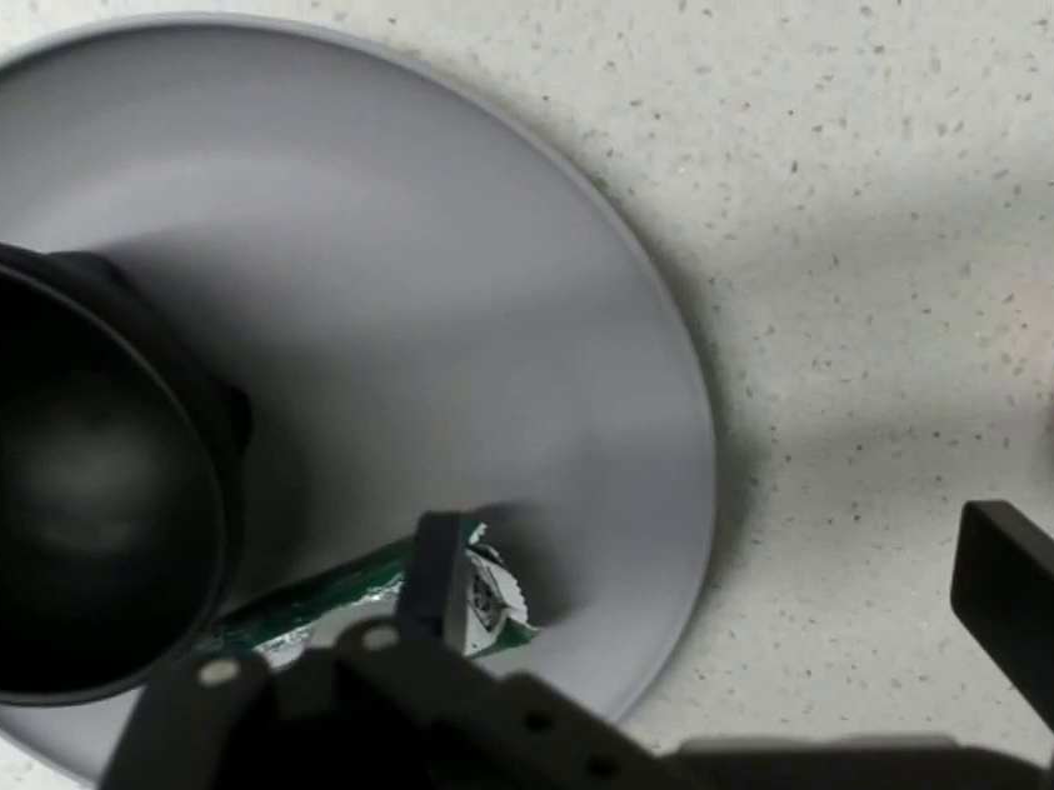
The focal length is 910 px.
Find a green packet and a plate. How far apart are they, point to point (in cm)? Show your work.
Green packet: at (273, 623), depth ≈ 28.0 cm
Plate: at (400, 276), depth ≈ 25.6 cm
Gap in the image plane ≈ 11.1 cm
Depth gap = 28.0 - 25.6 = 2.4 cm
Distance = √(gap in the image plane² + depth gap²) = √(11.1² + 2.4²) = 11.4 cm
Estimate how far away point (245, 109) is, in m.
0.236
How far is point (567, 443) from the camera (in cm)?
27.7
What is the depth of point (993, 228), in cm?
25.3
